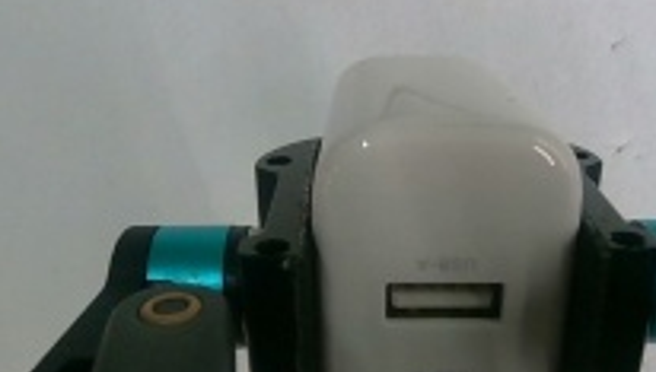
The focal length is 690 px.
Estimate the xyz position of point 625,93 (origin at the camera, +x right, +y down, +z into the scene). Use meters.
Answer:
(0.080, -0.025, 0.184)

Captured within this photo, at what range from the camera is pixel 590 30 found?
0.606ft

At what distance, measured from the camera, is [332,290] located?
9.0cm

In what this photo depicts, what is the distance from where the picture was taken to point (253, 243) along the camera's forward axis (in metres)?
0.086

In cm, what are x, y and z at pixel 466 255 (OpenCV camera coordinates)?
(1.8, 0.9, 8.7)

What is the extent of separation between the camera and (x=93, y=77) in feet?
0.581

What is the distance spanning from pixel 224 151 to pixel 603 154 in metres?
0.100

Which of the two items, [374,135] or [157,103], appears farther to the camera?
[157,103]

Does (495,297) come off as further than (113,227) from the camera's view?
No

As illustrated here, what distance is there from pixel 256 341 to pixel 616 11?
14.8 cm

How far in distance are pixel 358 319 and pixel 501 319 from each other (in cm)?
1.9

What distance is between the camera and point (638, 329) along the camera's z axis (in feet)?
0.269

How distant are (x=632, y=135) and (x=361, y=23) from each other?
79 mm

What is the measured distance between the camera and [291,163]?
11.7cm

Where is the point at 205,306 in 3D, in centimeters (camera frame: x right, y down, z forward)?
(-1.4, 1.4, 7.8)

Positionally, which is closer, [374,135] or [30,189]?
[374,135]

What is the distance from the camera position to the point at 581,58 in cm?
18.4

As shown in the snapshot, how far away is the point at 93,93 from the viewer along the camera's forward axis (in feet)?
0.581

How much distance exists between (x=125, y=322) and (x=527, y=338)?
0.051m

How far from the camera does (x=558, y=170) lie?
0.277 ft

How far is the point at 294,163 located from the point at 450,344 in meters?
0.042
